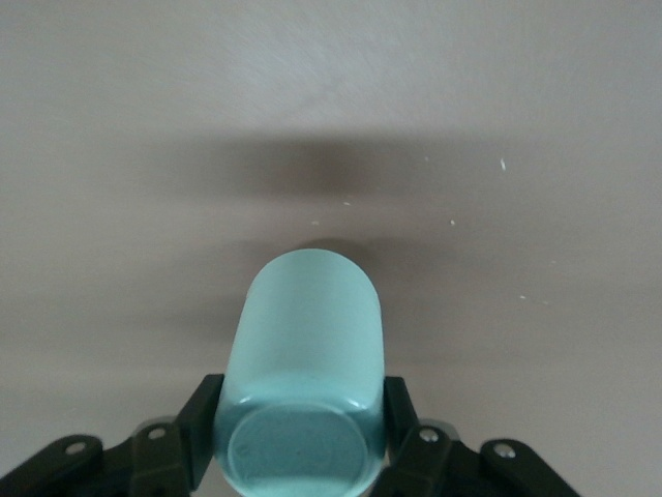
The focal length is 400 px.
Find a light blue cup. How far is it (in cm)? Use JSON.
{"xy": [300, 424], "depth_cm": 12.1}
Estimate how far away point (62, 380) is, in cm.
25.5
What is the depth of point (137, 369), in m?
0.252
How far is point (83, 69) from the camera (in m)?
0.193
